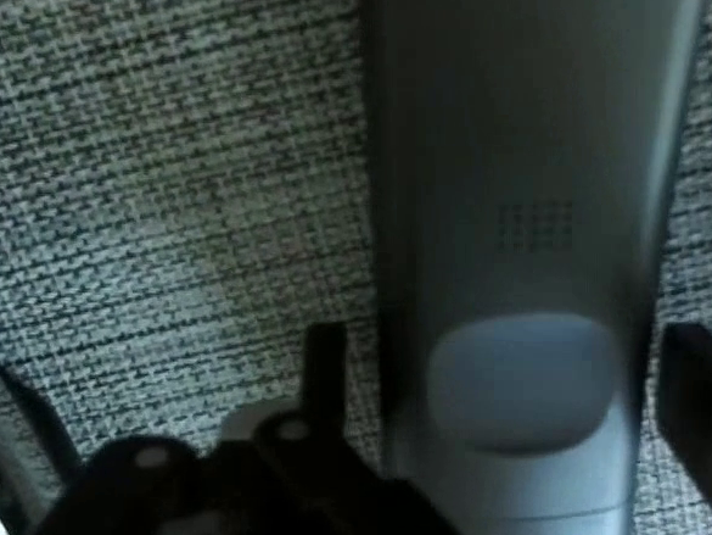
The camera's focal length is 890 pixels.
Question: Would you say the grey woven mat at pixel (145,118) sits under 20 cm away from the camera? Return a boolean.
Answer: True

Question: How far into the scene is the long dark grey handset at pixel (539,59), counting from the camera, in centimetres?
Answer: The camera is 12.0 cm from the long dark grey handset at pixel (539,59).

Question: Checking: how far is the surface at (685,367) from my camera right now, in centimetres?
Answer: I'd estimate 15.4 cm.

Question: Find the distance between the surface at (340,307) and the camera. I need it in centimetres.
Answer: Maybe 17.2 cm.

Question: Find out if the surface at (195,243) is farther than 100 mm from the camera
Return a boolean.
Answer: True

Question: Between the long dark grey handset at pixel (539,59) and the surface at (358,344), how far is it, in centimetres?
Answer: Around 7.4 cm.

